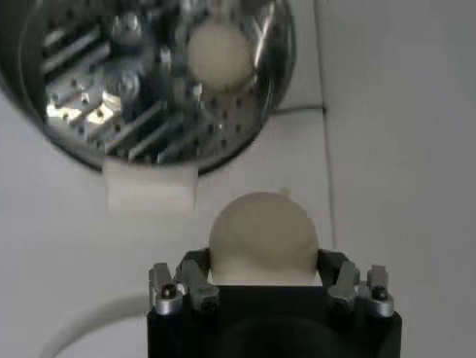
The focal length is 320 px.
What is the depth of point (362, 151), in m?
0.589
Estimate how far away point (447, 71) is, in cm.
68.2
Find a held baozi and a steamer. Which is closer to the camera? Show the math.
Held baozi: pixel (262, 240), depth ≈ 21.5 cm
Steamer: pixel (80, 89), depth ≈ 35.0 cm
Comparison: 21.5 < 35.0
Closer: held baozi
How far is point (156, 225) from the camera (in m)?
0.477
